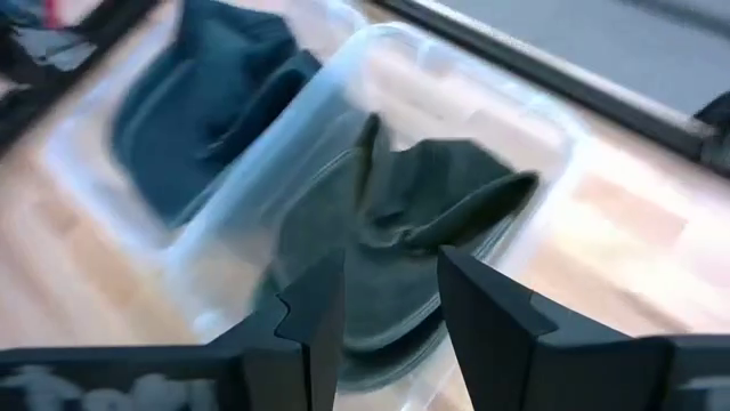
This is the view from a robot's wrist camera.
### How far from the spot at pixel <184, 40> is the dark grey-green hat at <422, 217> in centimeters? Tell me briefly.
Just about 27.2 centimeters.

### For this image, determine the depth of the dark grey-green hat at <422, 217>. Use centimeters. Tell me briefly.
That's 35.3 centimeters.

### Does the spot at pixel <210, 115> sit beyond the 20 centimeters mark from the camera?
Yep.

